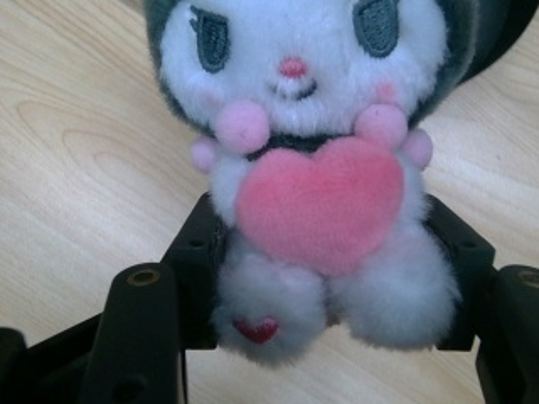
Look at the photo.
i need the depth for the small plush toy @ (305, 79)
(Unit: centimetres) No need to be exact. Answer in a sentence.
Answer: From the viewpoint of this photo, the small plush toy @ (305, 79) is 6 centimetres away.
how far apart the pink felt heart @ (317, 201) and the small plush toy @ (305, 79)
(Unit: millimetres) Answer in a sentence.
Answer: The small plush toy @ (305, 79) lies at a distance from the pink felt heart @ (317, 201) of about 20 millimetres.
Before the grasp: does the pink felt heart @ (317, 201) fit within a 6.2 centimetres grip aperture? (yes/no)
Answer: Yes
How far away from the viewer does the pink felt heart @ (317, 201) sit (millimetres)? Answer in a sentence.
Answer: The camera sees the pink felt heart @ (317, 201) at a depth of 57 millimetres.
